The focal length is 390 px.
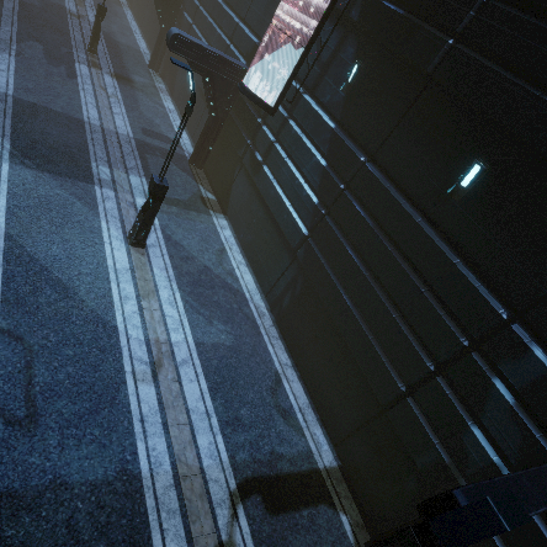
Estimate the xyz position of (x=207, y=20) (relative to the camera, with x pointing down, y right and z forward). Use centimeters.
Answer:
(-1335, -368, 2261)

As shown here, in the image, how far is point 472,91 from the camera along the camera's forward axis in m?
10.0

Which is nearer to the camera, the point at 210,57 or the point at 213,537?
the point at 213,537

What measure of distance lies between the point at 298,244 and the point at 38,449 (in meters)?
9.80

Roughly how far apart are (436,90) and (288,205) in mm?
5477

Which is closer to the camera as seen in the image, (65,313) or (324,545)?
(324,545)

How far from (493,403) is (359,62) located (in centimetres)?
1055

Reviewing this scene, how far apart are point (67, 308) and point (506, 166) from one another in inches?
424

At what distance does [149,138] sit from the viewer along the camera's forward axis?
65.4 feet

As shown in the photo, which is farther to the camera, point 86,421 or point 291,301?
point 291,301

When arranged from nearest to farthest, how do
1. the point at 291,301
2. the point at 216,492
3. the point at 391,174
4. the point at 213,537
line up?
1. the point at 213,537
2. the point at 216,492
3. the point at 391,174
4. the point at 291,301

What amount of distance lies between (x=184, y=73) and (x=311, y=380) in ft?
68.2

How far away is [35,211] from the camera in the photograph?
38.7 feet

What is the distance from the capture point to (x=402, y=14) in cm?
1207

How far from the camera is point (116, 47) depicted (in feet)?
89.8

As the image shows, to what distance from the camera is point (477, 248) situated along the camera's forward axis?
9.41 metres

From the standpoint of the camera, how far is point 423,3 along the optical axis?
38.0 feet

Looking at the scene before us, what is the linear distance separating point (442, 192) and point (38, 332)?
33.8 ft

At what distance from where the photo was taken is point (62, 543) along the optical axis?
6.06 meters

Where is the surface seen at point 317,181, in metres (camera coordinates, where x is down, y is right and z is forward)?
(-2.91, 1.35, 13.60)

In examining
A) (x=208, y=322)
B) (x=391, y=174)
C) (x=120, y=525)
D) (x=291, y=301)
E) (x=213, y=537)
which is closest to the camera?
(x=120, y=525)

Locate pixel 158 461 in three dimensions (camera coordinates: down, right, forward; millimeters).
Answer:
(4191, -2564, 8123)

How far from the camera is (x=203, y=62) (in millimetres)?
17206
